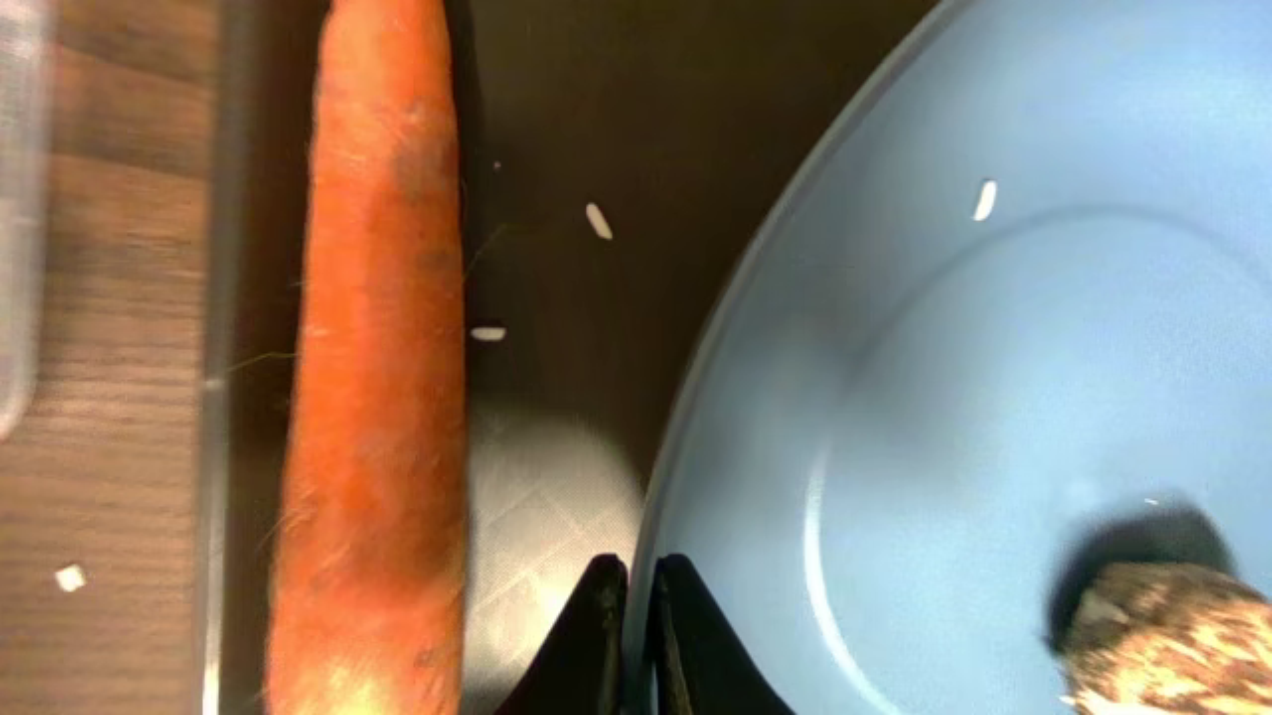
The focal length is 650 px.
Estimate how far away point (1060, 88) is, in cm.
11.1
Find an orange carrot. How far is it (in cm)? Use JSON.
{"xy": [368, 557], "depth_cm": 9.1}
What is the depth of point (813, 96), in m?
0.114
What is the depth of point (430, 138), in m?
0.093
